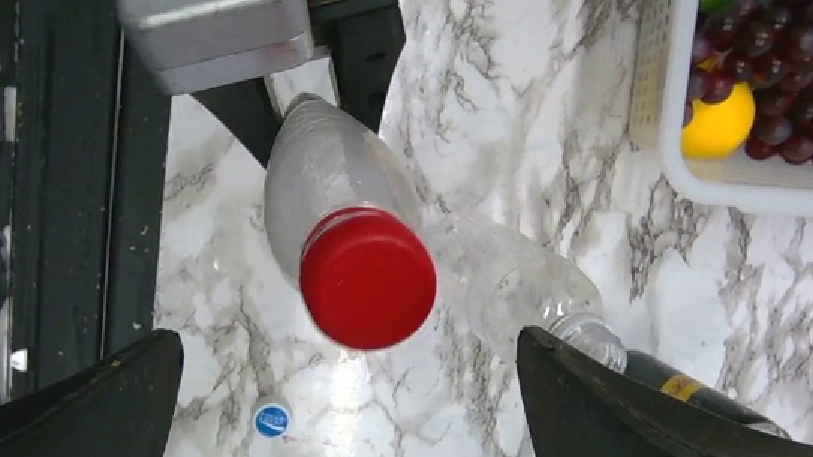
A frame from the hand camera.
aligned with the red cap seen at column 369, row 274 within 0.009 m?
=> no
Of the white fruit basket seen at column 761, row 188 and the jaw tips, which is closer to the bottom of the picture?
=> the jaw tips
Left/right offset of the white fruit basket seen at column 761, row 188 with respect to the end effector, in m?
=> right by 0.255 m
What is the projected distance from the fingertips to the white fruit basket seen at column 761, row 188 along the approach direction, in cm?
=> roughly 19.0 cm
